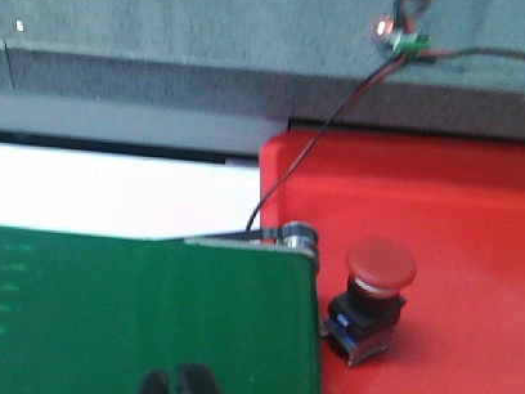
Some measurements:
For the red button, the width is 38mm.
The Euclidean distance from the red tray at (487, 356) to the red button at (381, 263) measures 114mm.
